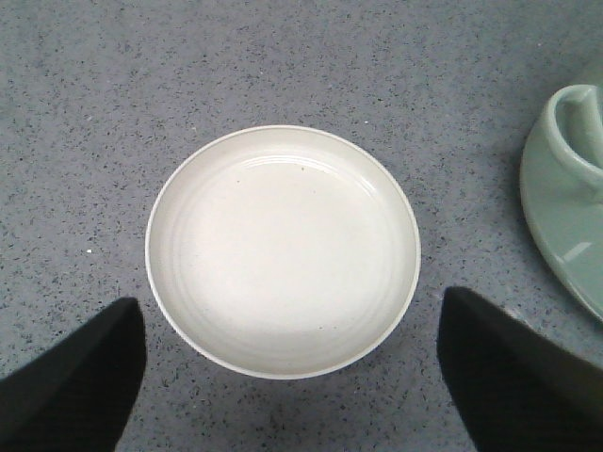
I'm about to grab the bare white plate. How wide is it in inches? 7.5 inches
